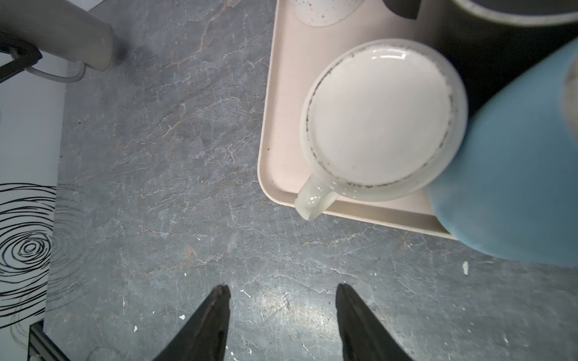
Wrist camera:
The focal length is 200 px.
Input: Should the end effector go left or right so it's aligned with the light blue mug at <504, 193>?
A. left B. right
Output: B.
Input: Should you shift left or right to be lined up with the beige tray at <306, 48>?
A. right B. left
Output: A.
Input: How much farther forward along the tool axis is the light blue mug at <504, 193> than the fingertips?
Output: 0.6 cm
Input: Find the depth of the beige tray at <306, 48>.
A. 34.1 cm B. 13.0 cm C. 21.0 cm D. 55.2 cm
Output: C.
